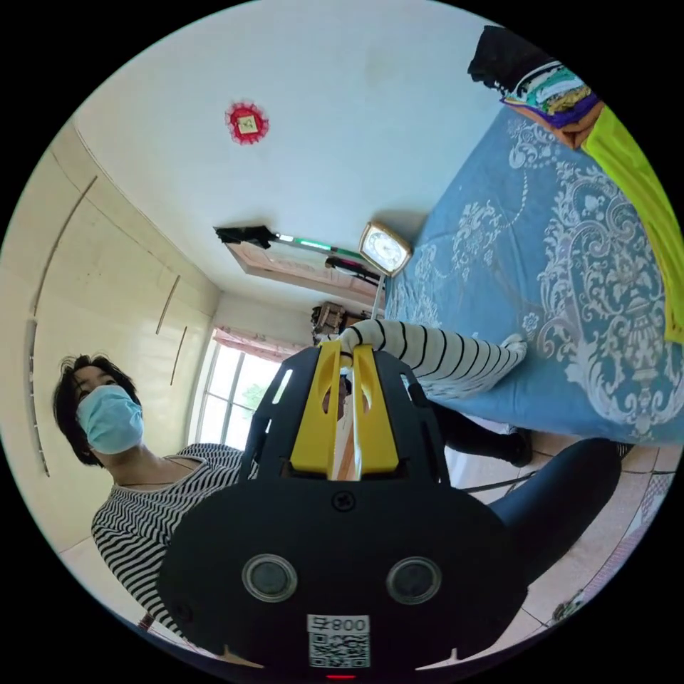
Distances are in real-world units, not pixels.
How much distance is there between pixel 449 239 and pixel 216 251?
350.8 centimetres

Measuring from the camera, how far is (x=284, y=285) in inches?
145.33

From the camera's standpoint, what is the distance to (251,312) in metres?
4.859

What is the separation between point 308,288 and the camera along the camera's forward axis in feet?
11.719

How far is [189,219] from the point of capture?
6.153 feet

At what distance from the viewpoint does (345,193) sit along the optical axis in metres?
1.348

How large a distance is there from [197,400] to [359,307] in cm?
488.1

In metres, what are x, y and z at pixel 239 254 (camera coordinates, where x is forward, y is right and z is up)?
(2.932, -1.811, 1.620)

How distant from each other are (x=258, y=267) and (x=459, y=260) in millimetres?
3677

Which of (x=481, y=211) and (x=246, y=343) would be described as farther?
(x=246, y=343)

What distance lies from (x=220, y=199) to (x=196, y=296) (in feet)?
10.886

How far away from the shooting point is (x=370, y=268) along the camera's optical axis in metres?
2.253

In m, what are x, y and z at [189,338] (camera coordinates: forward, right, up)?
(4.086, -3.844, 0.273)

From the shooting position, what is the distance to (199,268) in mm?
3621

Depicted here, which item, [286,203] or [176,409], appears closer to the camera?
[286,203]

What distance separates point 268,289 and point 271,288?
0.098 m

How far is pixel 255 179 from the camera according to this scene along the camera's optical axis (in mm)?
1271

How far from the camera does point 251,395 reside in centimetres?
483.1

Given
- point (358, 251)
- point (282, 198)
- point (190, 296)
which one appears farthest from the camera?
point (190, 296)

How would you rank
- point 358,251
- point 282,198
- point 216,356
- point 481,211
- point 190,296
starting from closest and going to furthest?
point 481,211 < point 282,198 < point 358,251 < point 190,296 < point 216,356

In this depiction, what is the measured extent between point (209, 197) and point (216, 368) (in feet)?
14.777

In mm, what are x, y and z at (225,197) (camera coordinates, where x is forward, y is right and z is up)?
(1512, -1249, 1587)

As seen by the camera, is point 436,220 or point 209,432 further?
point 209,432
